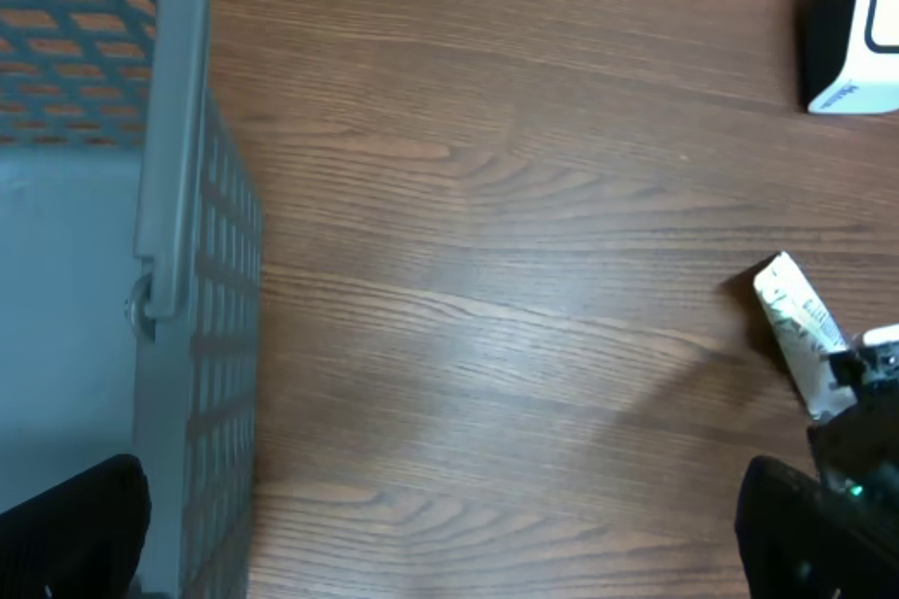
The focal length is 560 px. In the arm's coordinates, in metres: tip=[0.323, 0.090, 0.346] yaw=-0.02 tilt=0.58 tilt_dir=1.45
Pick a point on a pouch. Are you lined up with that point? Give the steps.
Pouch: at (794, 315)
Where the gripper would land: (401, 384)
Gap right in the picture: about 0.308 m
Gap up in the picture: about 0.056 m
Picture right, in the arm's axes = (cos(yaw), sin(yaw)) = (cos(-0.02), sin(-0.02)) = (1.000, -0.020)
Picture up, in the arm's axes = (-sin(yaw), cos(yaw)) = (0.020, 1.000)
Move = gap right * picture right + gap up * picture up = 0.308 * (1.000, -0.020) + 0.056 * (0.020, 1.000) = (0.309, 0.050) m
Goal = tip + move = (0.323, 0.090) + (0.309, 0.050) = (0.632, 0.140) m
Distance to move = sqrt(0.309^2 + 0.050^2) = 0.313 m
Lined up (within 0.02 m)? 0.313 >= 0.02, so no
